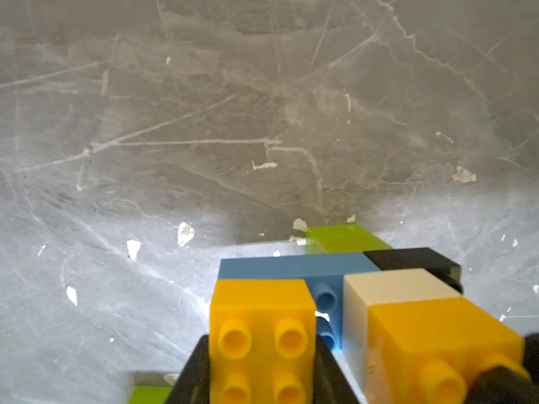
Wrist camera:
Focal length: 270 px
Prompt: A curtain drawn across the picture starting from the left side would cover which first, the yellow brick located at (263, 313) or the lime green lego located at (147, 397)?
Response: the lime green lego

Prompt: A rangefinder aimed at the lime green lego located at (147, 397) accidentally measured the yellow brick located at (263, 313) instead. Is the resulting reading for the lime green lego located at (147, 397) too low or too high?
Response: too low

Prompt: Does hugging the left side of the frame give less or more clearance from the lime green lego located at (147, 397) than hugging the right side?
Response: less

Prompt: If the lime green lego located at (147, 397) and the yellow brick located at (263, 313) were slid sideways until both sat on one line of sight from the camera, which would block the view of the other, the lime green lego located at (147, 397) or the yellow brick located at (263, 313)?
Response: the yellow brick

